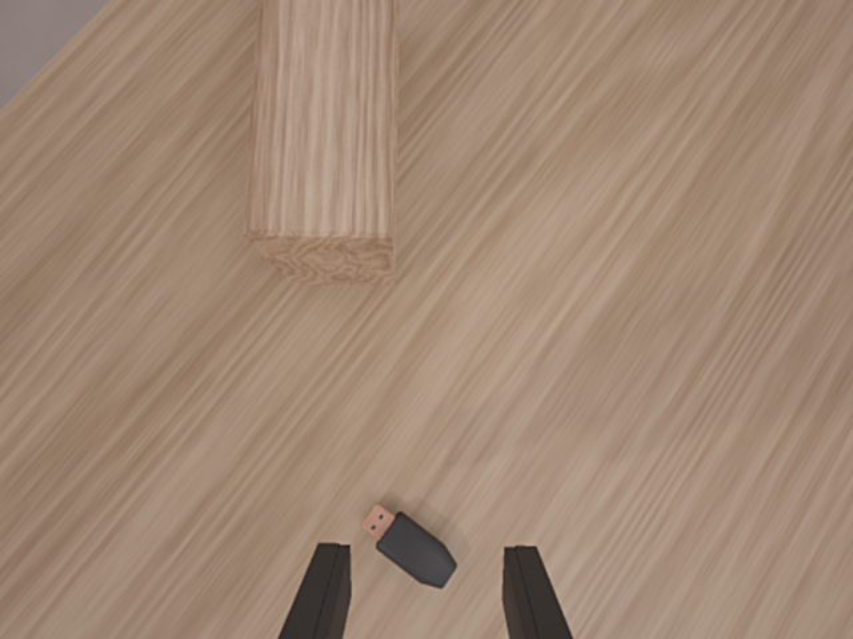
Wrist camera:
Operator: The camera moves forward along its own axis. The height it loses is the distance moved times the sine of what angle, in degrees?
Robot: around 81°
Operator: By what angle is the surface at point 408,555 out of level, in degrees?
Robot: around 1°
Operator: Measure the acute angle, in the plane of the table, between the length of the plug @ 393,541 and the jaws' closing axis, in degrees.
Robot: around 36°
